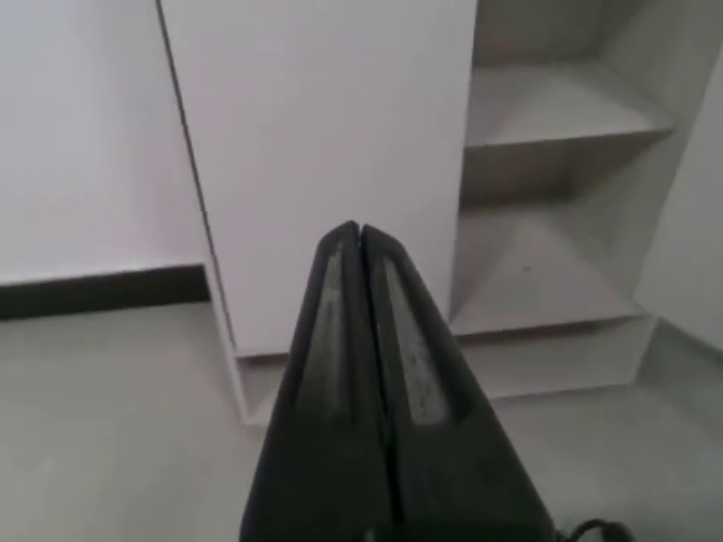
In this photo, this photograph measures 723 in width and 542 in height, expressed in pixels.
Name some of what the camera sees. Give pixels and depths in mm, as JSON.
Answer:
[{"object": "cabinet", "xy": [333, 100], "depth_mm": 401}]

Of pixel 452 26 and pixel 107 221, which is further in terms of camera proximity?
pixel 107 221

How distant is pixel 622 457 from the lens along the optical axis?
1.774 ft

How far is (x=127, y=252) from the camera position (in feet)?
2.36

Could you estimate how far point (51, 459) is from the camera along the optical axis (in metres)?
0.54

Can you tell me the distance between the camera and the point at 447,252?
19.99 inches

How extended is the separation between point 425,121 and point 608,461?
34.2cm

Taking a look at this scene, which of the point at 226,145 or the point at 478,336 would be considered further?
the point at 478,336

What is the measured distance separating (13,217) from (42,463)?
29.4cm

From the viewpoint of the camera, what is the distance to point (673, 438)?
0.56m

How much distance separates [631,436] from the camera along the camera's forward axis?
55.5 centimetres

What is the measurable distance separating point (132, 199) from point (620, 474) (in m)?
0.57

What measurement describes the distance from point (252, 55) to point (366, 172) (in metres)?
0.12

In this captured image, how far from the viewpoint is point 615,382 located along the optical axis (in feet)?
1.95

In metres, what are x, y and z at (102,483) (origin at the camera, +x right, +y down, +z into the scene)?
(-0.238, 0.195, 0.525)

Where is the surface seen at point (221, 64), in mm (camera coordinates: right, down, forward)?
(-90, -132, 372)

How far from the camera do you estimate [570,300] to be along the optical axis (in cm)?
62.0
